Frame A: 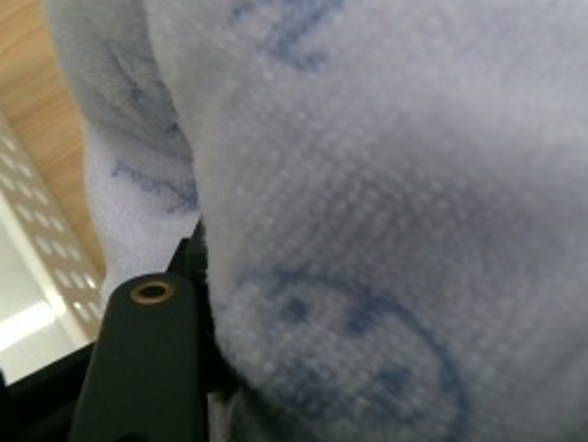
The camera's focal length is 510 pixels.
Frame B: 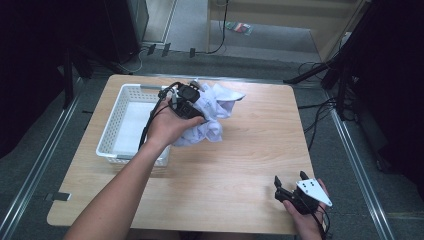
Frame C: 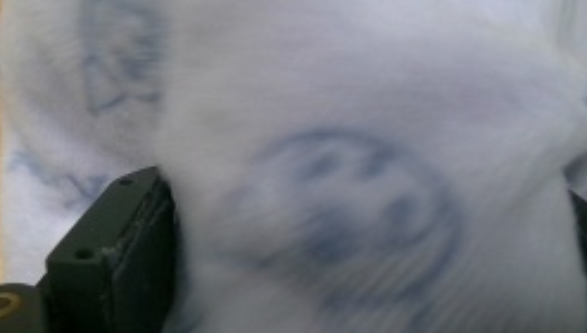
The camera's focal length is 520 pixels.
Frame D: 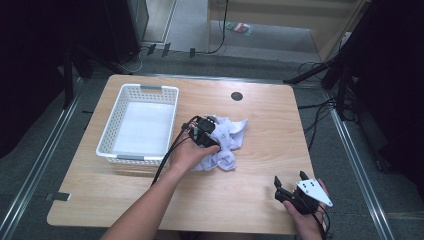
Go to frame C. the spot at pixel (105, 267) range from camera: 0.065 m
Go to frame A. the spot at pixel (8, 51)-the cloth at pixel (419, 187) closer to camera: the cloth at pixel (419, 187)
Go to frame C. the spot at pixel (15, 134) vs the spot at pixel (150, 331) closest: the spot at pixel (150, 331)
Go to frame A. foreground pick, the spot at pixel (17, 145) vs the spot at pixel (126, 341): the spot at pixel (126, 341)
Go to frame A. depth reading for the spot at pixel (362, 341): 0.063 m
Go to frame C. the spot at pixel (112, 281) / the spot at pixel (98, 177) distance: 0.037 m
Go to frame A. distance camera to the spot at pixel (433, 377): 0.061 m
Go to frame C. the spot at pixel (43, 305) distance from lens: 0.064 m
